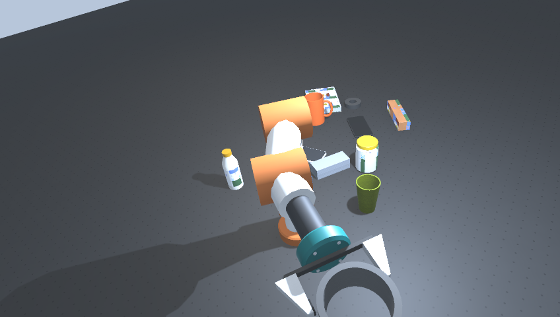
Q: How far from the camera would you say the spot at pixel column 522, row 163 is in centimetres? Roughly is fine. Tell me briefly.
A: Around 99cm.
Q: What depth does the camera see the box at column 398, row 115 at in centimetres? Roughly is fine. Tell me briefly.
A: The box at column 398, row 115 sits about 123cm away.
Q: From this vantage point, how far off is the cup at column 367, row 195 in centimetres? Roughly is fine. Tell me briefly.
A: Looks like 86cm.
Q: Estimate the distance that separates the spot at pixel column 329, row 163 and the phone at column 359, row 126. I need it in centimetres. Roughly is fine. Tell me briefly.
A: That's roughly 29cm.
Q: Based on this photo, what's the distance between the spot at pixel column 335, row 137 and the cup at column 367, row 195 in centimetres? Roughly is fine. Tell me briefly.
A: Roughly 42cm.
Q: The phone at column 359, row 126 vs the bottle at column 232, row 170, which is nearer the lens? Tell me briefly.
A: The nearer one is the bottle.
